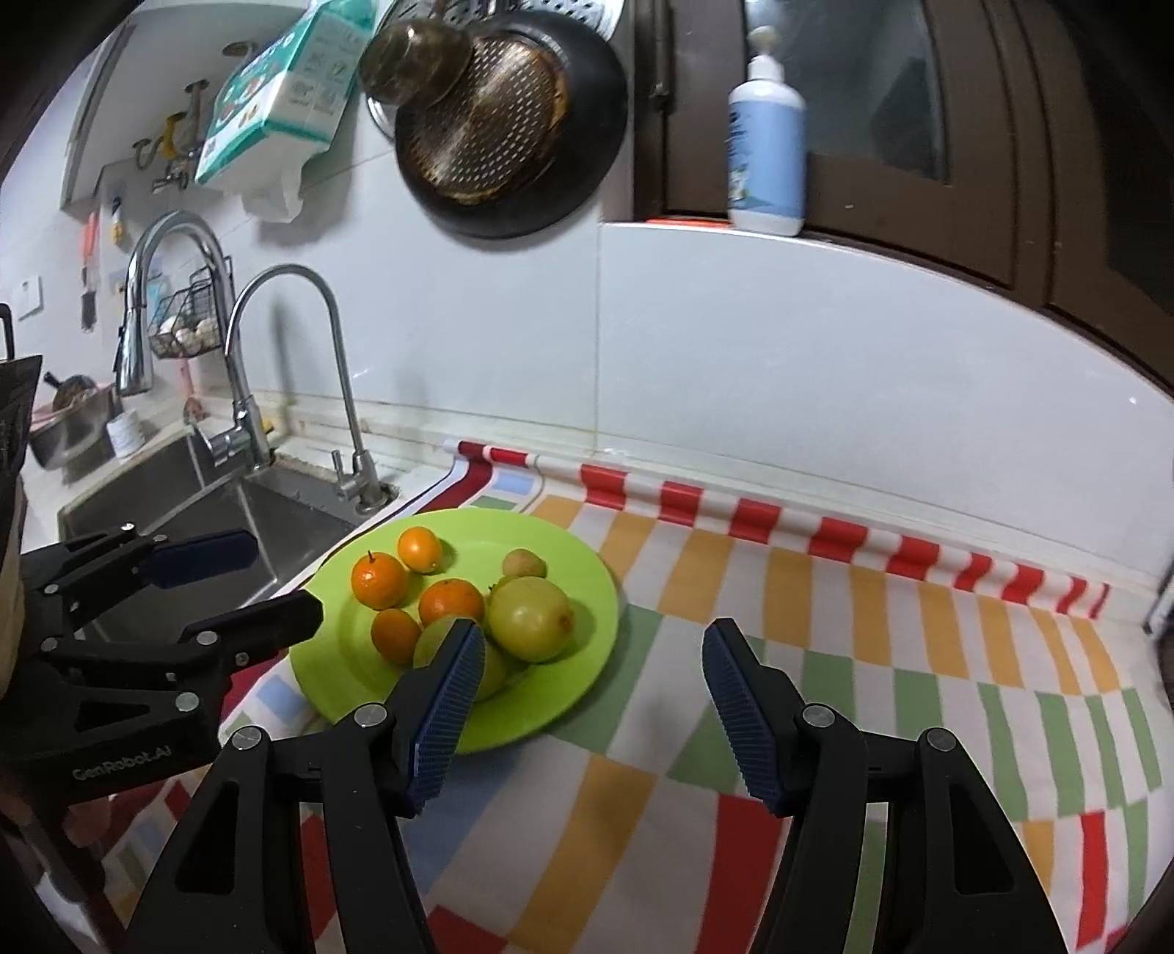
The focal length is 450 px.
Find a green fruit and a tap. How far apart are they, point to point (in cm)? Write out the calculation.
Green fruit: at (532, 617), depth ≈ 23.5 cm
Tap: at (360, 485), depth ≈ 41.4 cm
Difference across the image ≈ 21.7 cm
Depth difference = 41.4 - 23.5 = 17.9 cm
Total distance = √(difference across the image² + depth difference²) = √(21.7² + 17.9²) = 28.1 cm
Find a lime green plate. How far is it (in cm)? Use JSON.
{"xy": [340, 671], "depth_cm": 22.7}
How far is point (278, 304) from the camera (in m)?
0.49
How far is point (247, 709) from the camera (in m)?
0.20
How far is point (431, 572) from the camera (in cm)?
32.0
